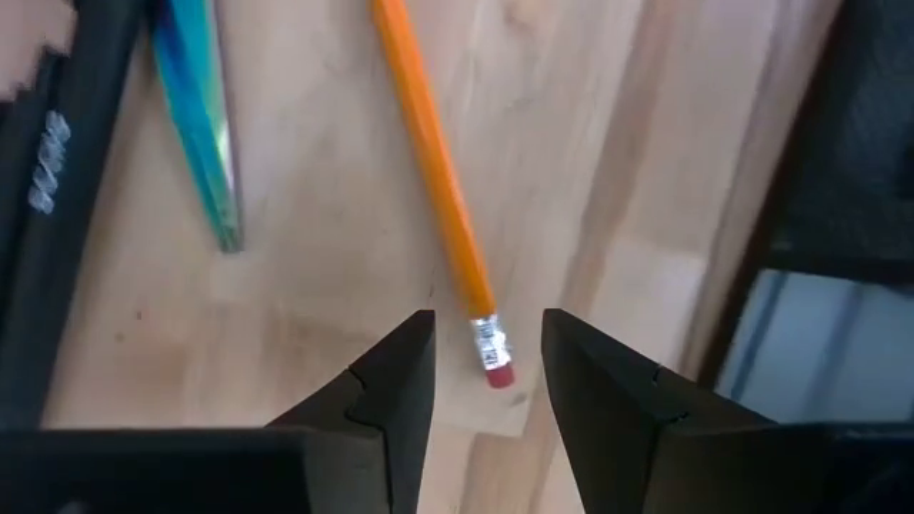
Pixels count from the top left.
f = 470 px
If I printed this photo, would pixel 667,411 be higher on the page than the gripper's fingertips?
no
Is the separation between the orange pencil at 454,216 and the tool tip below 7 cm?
yes
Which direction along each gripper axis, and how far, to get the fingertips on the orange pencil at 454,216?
1.1 cm left, 2.5 cm up, 1.5 cm forward
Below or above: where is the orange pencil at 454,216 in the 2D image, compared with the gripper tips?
above
